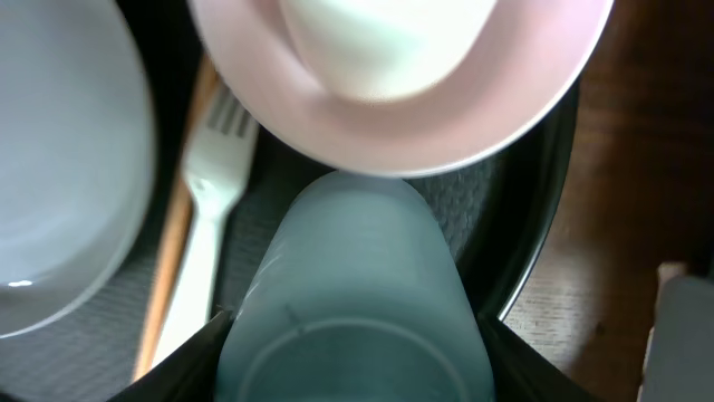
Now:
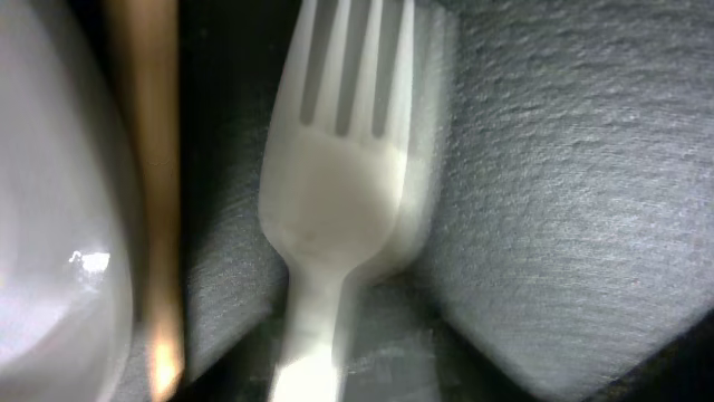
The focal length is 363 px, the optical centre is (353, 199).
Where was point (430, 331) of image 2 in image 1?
on the gripper
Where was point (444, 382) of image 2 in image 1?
on the gripper
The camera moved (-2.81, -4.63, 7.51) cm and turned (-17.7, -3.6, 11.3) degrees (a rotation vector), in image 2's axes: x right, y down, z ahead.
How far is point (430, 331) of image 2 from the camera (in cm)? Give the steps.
Match in image 1: it moves with the camera, so can't triangulate
Depth ≈ 8.3 cm
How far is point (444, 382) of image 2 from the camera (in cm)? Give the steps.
Match in image 1: it moves with the camera, so can't triangulate
Depth ≈ 6.6 cm
